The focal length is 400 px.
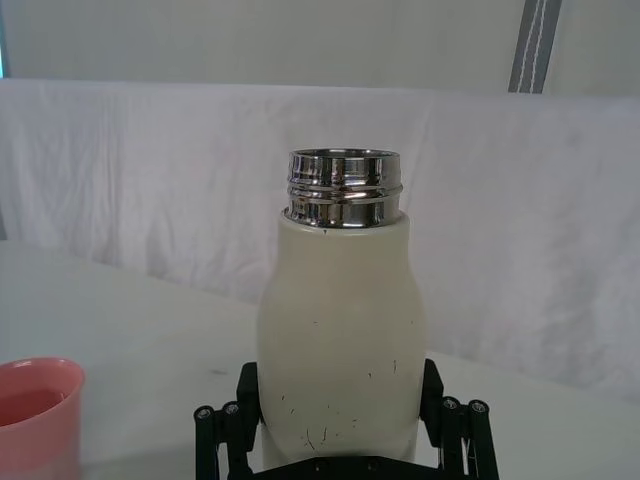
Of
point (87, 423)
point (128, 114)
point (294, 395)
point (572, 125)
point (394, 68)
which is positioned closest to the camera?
point (294, 395)

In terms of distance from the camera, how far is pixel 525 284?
0.478 metres

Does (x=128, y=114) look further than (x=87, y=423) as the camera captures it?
Yes

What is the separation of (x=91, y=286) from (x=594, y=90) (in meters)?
0.827

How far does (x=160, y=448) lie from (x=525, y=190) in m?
0.451

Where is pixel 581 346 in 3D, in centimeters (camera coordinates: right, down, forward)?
(30.9, 12.0, 46.6)

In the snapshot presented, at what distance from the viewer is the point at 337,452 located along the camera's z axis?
139 millimetres

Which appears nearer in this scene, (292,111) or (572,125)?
(572,125)

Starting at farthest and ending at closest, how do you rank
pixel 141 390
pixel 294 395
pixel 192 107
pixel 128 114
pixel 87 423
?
pixel 128 114
pixel 192 107
pixel 141 390
pixel 87 423
pixel 294 395

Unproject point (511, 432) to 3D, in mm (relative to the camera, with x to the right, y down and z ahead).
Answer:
(166, 164, 344)

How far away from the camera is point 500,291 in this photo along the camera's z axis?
491mm

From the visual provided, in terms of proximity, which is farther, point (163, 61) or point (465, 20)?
point (163, 61)

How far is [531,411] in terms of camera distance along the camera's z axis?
375 mm

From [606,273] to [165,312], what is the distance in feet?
1.776

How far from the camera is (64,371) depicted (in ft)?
0.823

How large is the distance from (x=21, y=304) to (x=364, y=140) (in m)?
0.503

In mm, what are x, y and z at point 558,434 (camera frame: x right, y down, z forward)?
(209, 167, 346)

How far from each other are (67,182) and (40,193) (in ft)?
0.283

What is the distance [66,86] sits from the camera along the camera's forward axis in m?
0.703

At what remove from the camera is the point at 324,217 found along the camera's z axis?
12.5cm

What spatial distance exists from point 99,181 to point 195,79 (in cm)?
32.3

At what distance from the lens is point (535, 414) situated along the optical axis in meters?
0.372

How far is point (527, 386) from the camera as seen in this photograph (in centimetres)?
41.8
